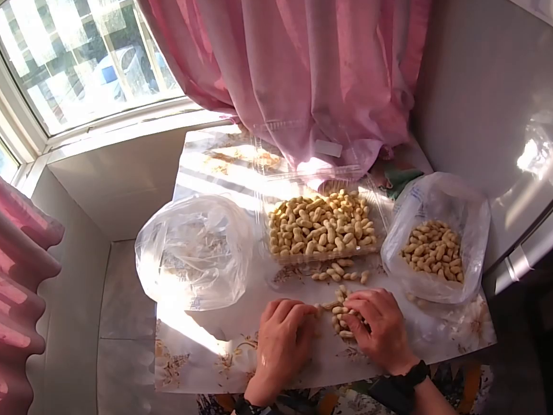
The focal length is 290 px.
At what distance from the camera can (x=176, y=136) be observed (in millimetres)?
824

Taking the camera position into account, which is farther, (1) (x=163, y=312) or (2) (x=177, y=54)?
(2) (x=177, y=54)

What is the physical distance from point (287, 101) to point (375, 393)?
60.0 cm

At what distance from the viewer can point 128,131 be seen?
78.6 centimetres

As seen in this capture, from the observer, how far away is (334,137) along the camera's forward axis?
64.8cm

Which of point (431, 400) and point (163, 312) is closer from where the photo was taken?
point (431, 400)

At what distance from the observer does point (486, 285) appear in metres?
0.433

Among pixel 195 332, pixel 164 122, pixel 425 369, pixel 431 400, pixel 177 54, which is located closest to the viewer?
pixel 431 400

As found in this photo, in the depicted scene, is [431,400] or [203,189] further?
[203,189]

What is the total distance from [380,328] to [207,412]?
366 millimetres

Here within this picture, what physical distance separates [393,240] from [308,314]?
6.79 inches

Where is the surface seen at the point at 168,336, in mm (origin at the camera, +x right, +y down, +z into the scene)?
(-185, 214, 433)

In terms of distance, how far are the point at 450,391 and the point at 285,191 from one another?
1.745 ft

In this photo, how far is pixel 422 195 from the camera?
1.404ft

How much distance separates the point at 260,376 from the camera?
0.357 meters

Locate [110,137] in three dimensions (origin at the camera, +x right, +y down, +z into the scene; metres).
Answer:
(-0.514, -0.225, 0.782)

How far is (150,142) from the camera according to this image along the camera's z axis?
2.670ft

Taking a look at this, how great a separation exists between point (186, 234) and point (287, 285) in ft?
0.734

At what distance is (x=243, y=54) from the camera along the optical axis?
0.551 m

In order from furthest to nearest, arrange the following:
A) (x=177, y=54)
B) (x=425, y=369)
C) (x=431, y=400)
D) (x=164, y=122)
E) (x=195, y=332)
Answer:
(x=164, y=122)
(x=177, y=54)
(x=195, y=332)
(x=425, y=369)
(x=431, y=400)

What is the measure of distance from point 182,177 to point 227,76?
0.828ft

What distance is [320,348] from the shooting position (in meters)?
0.407

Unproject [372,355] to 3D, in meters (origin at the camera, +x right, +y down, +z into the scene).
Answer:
(0.136, 0.209, 0.360)
